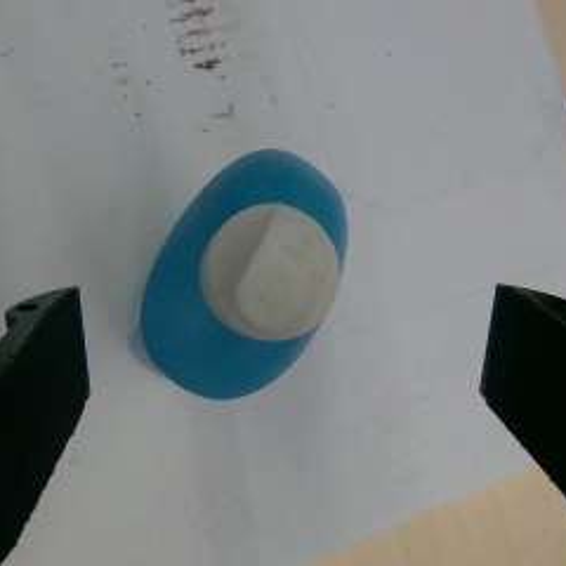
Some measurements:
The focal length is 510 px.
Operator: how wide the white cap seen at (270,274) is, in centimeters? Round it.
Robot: The real-world width of the white cap seen at (270,274) is close to 3 centimeters.
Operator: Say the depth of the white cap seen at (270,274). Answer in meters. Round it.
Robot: Looking through the camera, the white cap seen at (270,274) is about 0.11 meters away.
